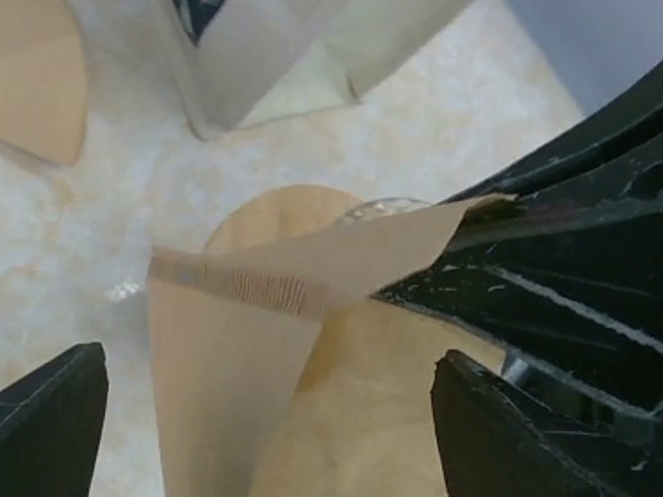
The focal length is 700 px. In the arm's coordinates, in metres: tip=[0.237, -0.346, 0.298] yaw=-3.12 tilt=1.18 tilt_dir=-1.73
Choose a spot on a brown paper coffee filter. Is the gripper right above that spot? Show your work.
Brown paper coffee filter: at (341, 472)
Spot straight below the gripper: (68, 433)
Error right in the picture: about 0.032 m
Error up in the picture: about -0.022 m
Picture right, in the arm's axes = (cos(yaw), sin(yaw)) = (cos(-3.12), sin(-3.12)) = (-1.000, -0.022)
Picture up, in the arm's axes = (-sin(yaw), cos(yaw)) = (0.022, -1.000)
Move = error right * picture right + error up * picture up = 0.032 * (-1.000, -0.022) + (-0.022) * (0.022, -1.000) = (-0.032, 0.021) m
Goal = tip + move = (0.237, -0.346) + (-0.032, 0.021) = (0.205, -0.325) m
Distance to move = sqrt((-0.032)^2 + 0.021^2) = 0.038 m
Lined up (within 0.02 m)? 0.038 >= 0.02, so no
